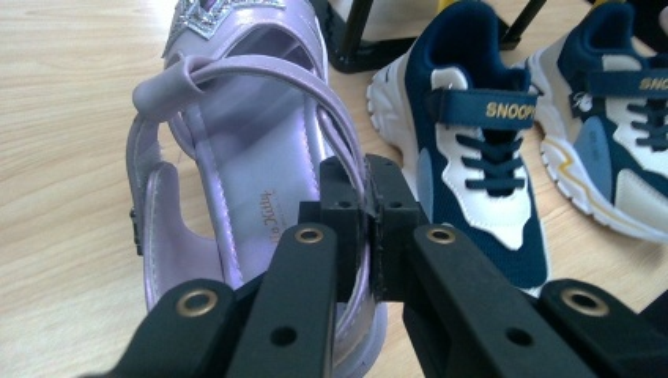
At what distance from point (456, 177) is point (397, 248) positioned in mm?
131

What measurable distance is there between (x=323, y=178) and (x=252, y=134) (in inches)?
1.51

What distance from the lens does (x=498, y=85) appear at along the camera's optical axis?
0.790 ft

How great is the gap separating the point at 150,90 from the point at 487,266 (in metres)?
0.09

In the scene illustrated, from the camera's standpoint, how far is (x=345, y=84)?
0.31m

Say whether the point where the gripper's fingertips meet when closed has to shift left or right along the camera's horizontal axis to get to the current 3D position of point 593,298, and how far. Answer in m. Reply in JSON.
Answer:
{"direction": "right", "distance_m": 0.040}

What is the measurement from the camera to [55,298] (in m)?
0.17

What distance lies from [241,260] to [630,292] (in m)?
0.30

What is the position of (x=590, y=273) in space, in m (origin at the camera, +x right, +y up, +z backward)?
(0.197, -0.065, -0.260)

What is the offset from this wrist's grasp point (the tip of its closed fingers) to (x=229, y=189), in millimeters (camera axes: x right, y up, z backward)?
(-42, -5, -15)

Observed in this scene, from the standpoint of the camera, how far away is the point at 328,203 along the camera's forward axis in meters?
0.09

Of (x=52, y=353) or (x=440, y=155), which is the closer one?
(x=52, y=353)

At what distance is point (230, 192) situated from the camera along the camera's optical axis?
12.2 centimetres

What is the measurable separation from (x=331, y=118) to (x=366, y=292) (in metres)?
0.05

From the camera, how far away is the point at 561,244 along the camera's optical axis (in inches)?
10.60

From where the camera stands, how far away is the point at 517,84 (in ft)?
0.72

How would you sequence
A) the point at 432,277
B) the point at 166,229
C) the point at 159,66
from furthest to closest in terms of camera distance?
the point at 159,66 → the point at 166,229 → the point at 432,277

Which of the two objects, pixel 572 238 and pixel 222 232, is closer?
pixel 222 232

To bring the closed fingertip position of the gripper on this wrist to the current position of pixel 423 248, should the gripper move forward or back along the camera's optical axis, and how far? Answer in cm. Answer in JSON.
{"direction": "back", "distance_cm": 3.5}

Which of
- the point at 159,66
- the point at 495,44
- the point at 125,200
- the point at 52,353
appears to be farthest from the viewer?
the point at 159,66

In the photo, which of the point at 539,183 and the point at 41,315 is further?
the point at 539,183

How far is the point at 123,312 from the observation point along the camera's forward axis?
17.4 centimetres

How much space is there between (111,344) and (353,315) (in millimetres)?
142

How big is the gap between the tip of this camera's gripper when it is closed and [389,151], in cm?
17.7

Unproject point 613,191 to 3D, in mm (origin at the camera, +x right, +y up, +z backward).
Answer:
(223, -2, -270)

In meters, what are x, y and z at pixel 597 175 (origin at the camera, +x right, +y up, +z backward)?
(0.216, 0.011, -0.278)

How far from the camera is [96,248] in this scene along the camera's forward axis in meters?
0.19
